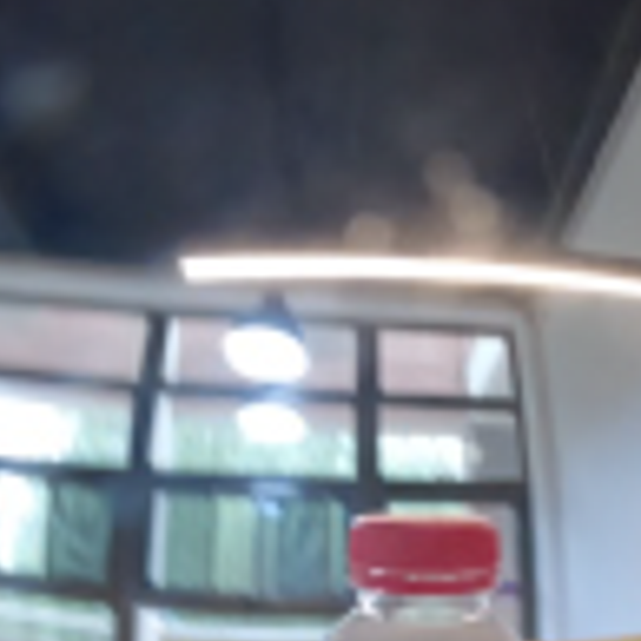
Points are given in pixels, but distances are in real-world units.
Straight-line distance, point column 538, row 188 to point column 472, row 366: 128 cm.
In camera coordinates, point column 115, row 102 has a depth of 260 cm.
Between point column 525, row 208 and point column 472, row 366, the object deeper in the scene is point column 472, row 366.
